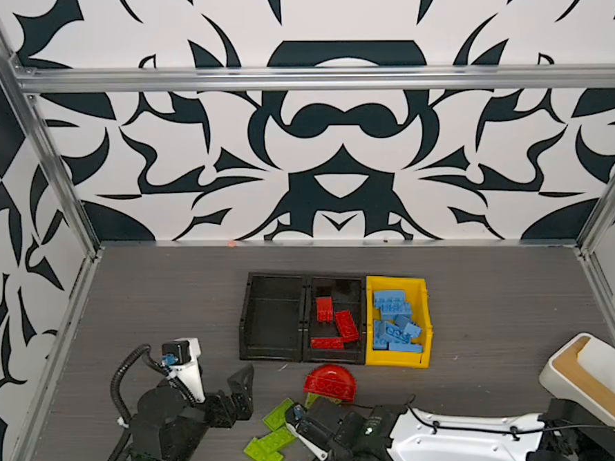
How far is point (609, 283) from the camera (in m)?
1.234
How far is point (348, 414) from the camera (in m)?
0.701
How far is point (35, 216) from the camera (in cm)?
106.2
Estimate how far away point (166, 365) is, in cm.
70.3
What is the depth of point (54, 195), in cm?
113.3
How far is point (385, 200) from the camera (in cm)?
119.1
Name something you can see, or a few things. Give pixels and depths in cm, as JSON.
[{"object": "green L-shaped lego", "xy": [267, 450], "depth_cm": 89.2}]
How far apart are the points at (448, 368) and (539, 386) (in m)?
0.174
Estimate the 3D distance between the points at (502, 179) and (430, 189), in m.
0.161
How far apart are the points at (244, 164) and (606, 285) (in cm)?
88.4
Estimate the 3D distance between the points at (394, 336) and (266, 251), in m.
0.404
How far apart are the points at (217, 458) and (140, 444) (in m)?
0.302
